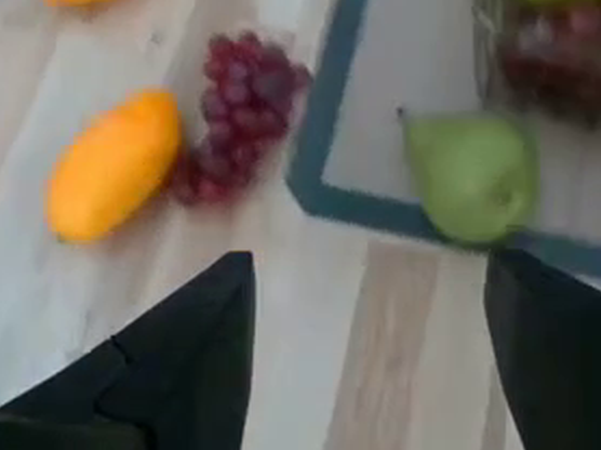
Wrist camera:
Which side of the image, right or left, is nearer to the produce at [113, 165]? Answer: left
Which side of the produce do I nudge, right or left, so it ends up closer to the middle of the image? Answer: left
